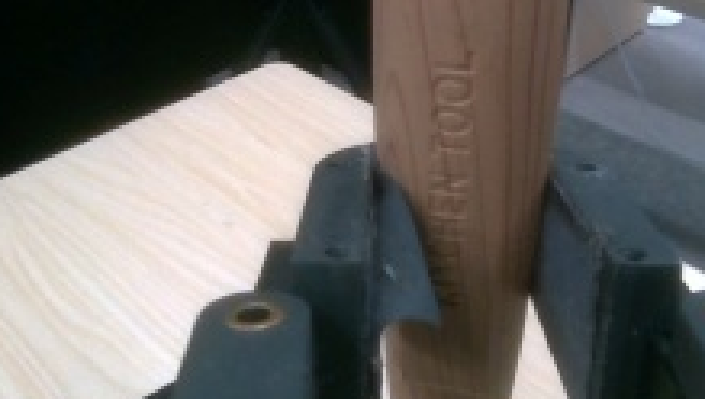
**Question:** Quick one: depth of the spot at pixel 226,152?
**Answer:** about 63 cm

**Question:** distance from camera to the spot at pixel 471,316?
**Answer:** about 10 cm

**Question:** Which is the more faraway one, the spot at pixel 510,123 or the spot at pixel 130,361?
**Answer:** the spot at pixel 130,361

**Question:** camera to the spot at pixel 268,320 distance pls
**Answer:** about 7 cm

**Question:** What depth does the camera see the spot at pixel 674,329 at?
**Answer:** about 7 cm

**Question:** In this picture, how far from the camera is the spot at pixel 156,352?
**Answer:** about 46 cm

